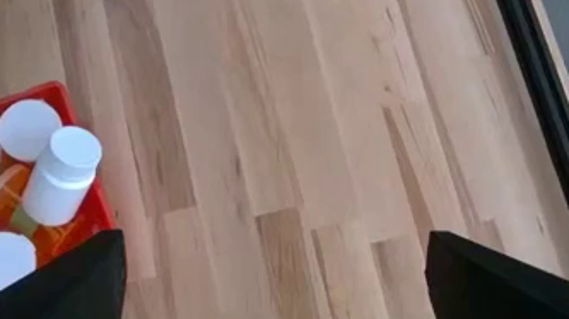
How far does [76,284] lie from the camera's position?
77 millimetres

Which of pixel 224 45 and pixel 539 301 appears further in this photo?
pixel 224 45

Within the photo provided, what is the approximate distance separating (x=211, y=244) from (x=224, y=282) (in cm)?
3.2

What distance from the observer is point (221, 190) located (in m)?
0.466

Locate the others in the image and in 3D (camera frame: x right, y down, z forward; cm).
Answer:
(55, 176), at (-15.5, 1.2, 36.1)

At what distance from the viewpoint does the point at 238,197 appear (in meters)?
0.467

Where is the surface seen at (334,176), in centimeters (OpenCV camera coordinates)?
(4.1, 1.5, 48.4)

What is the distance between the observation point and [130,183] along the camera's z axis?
455 mm

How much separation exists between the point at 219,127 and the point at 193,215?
0.080 metres

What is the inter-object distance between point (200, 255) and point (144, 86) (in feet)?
0.504

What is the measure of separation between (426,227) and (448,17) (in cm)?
19.9

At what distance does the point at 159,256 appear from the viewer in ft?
1.465

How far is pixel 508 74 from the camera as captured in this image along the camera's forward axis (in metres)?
0.532

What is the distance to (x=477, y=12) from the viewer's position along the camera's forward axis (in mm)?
540

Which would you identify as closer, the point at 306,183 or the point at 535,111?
the point at 306,183

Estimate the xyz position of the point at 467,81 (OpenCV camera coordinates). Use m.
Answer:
(0.165, -0.072, 0.524)

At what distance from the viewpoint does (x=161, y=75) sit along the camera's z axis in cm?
47.8

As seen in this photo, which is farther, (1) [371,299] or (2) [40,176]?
(1) [371,299]
